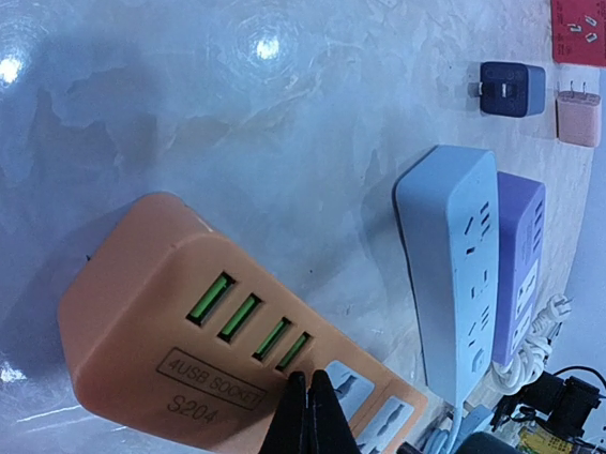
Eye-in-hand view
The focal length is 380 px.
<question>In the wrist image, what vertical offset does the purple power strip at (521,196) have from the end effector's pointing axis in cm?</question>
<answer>up 0.4 cm</answer>
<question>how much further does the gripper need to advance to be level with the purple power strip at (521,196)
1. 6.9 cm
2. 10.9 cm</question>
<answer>2.</answer>
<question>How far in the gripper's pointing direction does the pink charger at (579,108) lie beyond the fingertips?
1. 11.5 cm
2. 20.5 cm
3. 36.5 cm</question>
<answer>2.</answer>
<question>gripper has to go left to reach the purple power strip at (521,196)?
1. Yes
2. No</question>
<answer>2.</answer>
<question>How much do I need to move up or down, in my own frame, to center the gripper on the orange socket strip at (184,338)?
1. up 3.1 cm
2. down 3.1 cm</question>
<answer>1.</answer>
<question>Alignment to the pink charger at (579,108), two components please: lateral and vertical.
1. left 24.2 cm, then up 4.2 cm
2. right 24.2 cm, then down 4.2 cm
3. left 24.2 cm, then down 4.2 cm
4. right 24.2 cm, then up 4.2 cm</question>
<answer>4.</answer>
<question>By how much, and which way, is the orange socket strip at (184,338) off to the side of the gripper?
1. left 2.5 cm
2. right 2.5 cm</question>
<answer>1.</answer>
